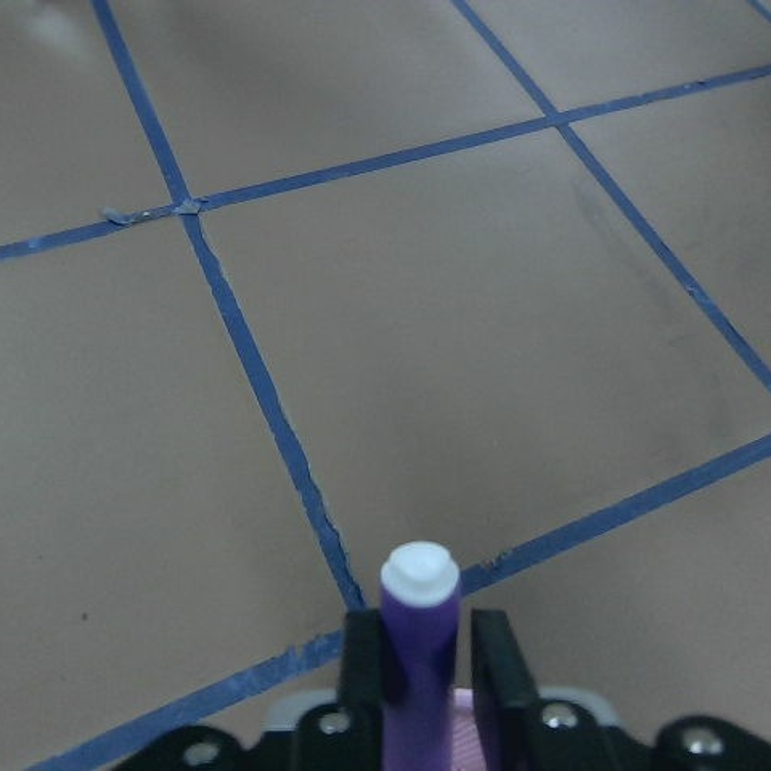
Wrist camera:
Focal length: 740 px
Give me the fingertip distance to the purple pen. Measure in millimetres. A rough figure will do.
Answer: 25 mm.
